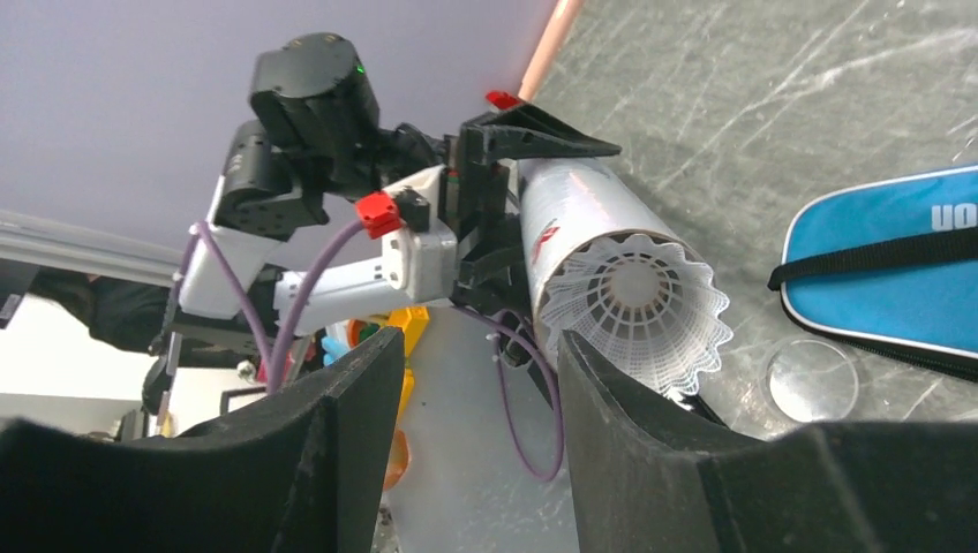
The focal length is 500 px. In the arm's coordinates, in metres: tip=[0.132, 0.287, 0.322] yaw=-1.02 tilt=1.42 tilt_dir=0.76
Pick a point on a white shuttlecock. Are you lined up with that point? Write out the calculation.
White shuttlecock: pixel (633, 296)
Where the gripper would land if lowered straight down: (882, 426)
Gap right in the image ≈ 0.000 m
Gap up in the image ≈ 0.032 m
Image right, in the arm's axes = (cos(yaw), sin(yaw)) = (cos(-1.02), sin(-1.02)) = (0.523, -0.852)
Image up, in the arm's axes = (-sin(yaw), cos(yaw)) = (0.852, 0.523)
Move = gap right × image right + gap up × image up = 0.000 × (0.523, -0.852) + 0.032 × (0.852, 0.523) = (0.027, 0.017) m
Goal = tip + move = (0.132, 0.287) + (0.027, 0.017) = (0.159, 0.304) m
Distance to move = √(0.027² + 0.017²) = 0.032 m
Lined up (within 0.02 m)? 0.032 ≥ 0.02, so no
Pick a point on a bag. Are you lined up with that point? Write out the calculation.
Bag: pixel (874, 279)
Where the gripper would land if lowered straight down: (882, 426)
Gap right in the image ≈ 0.028 m
Gap up in the image ≈ 0.087 m
Image right, in the arm's axes = (cos(yaw), sin(yaw)) = (cos(-1.02), sin(-1.02)) = (0.523, -0.852)
Image up, in the arm's axes = (-sin(yaw), cos(yaw)) = (0.852, 0.523)
Move = gap right × image right + gap up × image up = 0.028 × (0.523, -0.852) + 0.087 × (0.852, 0.523) = (0.089, 0.022) m
Goal = tip + move = (0.132, 0.287) + (0.089, 0.022) = (0.221, 0.309) m
Distance to move = √(0.089² + 0.022²) = 0.092 m
Lined up (within 0.02 m)? 0.092 ≥ 0.02, so no
